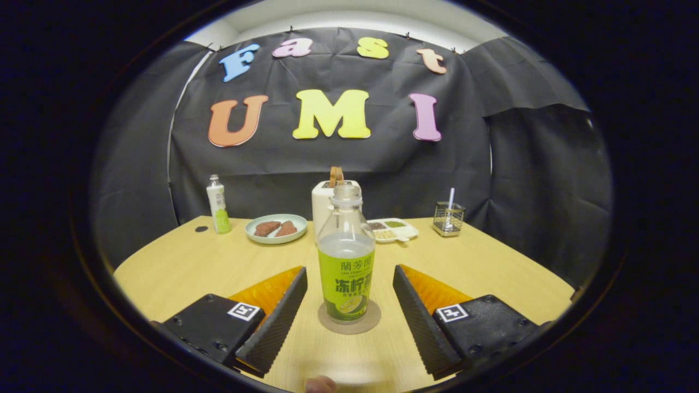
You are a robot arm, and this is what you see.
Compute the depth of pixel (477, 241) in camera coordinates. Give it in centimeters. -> It's about 42.4 centimeters away.
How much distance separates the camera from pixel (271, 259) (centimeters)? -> That's 33.7 centimeters.
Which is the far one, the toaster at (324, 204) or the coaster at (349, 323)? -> The toaster sits farther back.
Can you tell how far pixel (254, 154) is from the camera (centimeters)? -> 62.0 centimeters, roughly.
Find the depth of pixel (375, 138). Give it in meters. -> Pixel (375, 138) sits about 0.701 meters away.
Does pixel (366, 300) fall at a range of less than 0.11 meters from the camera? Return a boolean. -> False
